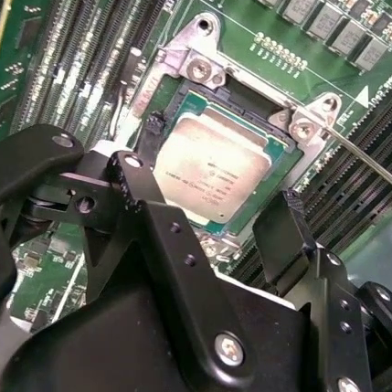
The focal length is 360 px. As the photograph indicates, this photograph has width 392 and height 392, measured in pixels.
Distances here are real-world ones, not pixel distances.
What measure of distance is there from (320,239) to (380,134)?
5.6cm

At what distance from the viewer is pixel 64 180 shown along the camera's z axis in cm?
9.5

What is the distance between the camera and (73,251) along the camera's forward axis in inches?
7.16

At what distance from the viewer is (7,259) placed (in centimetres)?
6.2

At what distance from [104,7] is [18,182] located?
73mm

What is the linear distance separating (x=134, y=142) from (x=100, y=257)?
0.058m

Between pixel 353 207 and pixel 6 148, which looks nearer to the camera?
pixel 6 148

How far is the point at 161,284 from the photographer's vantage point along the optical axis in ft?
0.241

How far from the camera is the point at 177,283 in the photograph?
7.1cm

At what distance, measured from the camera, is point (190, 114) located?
136 millimetres

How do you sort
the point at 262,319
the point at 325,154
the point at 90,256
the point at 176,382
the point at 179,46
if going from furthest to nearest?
the point at 325,154
the point at 179,46
the point at 90,256
the point at 262,319
the point at 176,382

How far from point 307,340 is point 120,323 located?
4.5cm

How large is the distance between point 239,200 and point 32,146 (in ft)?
0.290

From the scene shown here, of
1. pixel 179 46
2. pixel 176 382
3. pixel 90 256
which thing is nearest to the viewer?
pixel 176 382

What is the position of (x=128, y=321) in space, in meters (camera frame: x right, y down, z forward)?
(-0.012, 0.023, 0.066)

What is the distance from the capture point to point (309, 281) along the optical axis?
107mm

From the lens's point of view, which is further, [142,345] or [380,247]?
[380,247]

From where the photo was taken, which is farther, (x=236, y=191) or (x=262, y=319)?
(x=236, y=191)

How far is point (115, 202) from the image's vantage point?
0.105 meters

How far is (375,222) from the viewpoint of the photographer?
0.557 feet

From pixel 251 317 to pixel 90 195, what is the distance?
0.176 feet

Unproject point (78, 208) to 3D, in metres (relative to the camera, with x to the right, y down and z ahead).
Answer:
(-0.033, 0.004, 0.101)

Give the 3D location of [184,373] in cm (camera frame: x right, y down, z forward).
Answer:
(-0.2, 3.0, 6.1)
